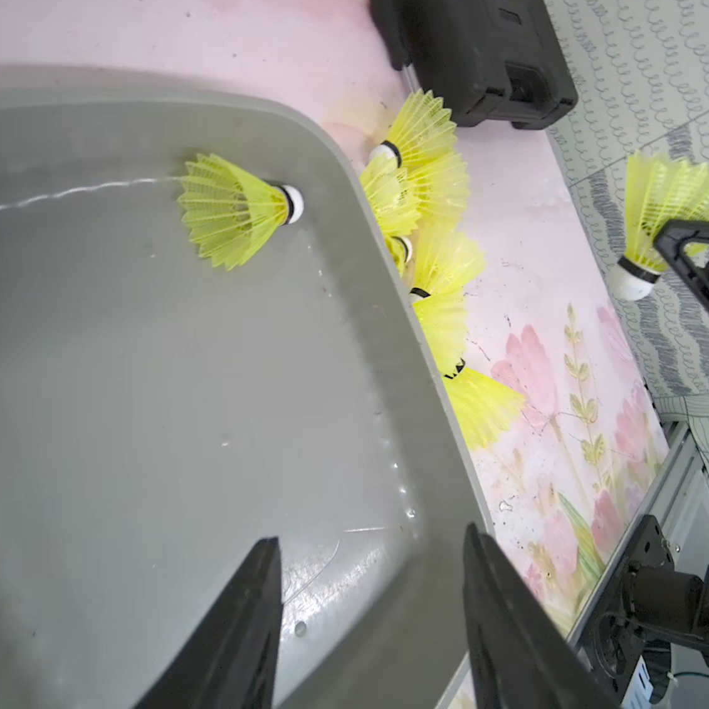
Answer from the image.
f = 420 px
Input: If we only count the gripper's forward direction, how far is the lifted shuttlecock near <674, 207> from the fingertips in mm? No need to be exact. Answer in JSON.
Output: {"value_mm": 180}
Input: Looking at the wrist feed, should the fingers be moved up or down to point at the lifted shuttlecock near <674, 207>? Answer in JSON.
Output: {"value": "up"}
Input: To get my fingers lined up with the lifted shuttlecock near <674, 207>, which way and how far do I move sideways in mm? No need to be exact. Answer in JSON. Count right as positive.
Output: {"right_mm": 171}
